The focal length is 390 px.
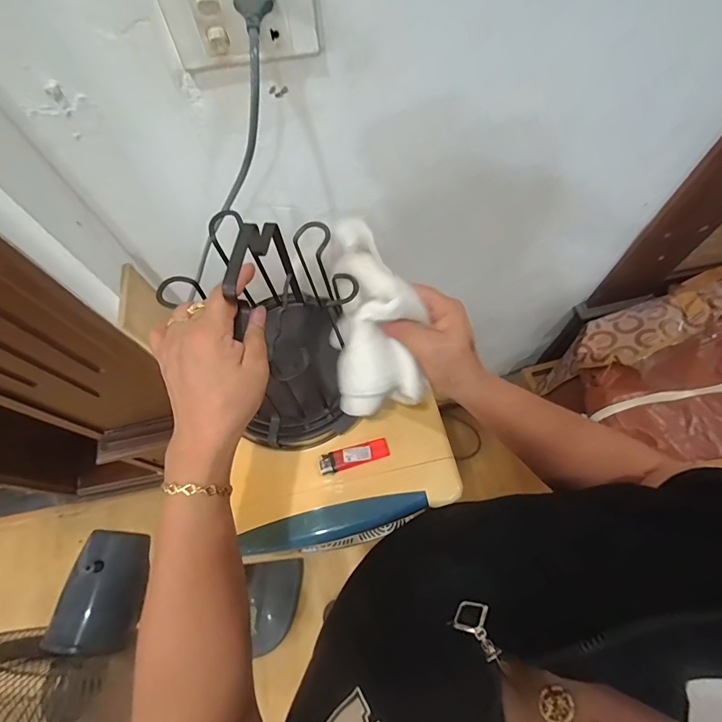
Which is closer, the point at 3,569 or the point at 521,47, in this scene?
the point at 521,47

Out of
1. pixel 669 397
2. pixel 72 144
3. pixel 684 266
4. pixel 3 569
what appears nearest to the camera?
pixel 72 144

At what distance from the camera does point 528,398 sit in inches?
15.06

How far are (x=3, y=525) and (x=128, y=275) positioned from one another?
1430 millimetres

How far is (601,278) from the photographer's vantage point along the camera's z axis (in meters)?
0.826

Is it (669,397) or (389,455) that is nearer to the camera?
(389,455)

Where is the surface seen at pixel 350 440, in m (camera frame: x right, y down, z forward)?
(-0.012, 0.092, 0.454)

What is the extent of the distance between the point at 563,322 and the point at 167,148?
0.915 m

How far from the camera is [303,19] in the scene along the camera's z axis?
32.6 cm

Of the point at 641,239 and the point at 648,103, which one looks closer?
the point at 648,103

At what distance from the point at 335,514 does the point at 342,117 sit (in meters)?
0.423

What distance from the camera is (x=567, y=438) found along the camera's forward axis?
0.362 m

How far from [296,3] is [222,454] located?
359mm

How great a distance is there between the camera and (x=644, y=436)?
66.4cm

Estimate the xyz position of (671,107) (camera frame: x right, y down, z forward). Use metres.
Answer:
(0.440, -0.359, 0.558)

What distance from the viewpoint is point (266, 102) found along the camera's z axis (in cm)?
38.8

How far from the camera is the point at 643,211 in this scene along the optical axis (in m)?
0.668

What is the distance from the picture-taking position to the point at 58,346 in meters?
0.526

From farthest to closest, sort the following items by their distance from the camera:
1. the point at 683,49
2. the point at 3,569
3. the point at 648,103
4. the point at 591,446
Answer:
the point at 3,569, the point at 648,103, the point at 683,49, the point at 591,446

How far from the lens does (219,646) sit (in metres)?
0.258

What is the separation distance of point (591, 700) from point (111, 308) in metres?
0.568

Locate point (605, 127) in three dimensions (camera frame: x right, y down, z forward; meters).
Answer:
(0.395, -0.377, 0.634)

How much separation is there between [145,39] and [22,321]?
1.140ft
